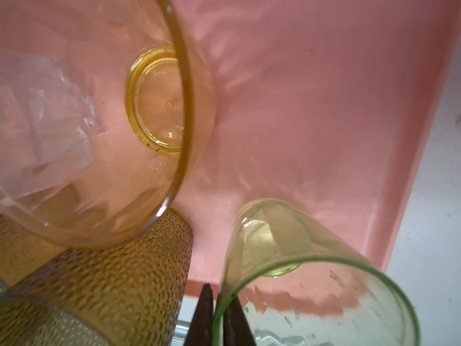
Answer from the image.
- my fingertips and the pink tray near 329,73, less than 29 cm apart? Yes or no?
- Yes.
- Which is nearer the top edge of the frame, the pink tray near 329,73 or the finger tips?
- The pink tray near 329,73.
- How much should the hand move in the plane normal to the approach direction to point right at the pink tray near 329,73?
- 6.5 cm right; 8.7 cm up.
